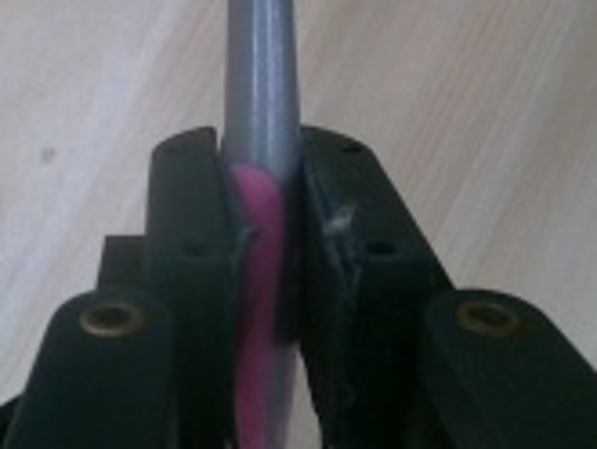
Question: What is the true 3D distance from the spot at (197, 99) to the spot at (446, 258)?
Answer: roughly 6.7 cm

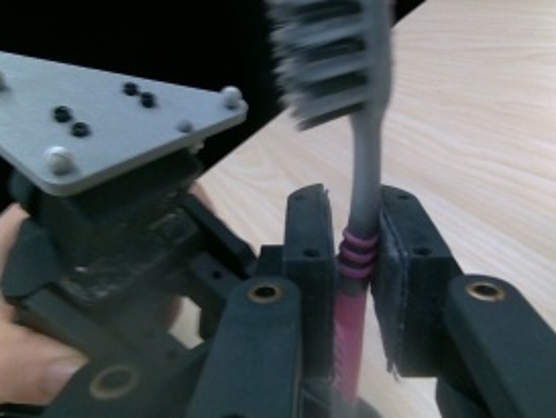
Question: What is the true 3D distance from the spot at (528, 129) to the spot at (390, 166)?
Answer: roughly 11.2 cm

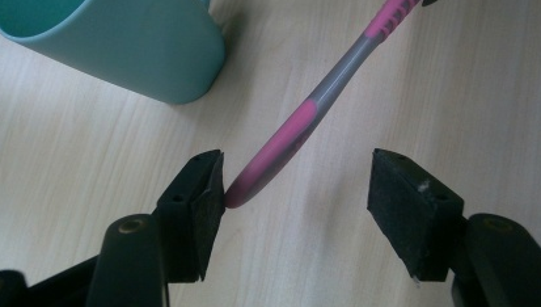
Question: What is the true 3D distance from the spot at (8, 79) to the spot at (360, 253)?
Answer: roughly 38.3 cm

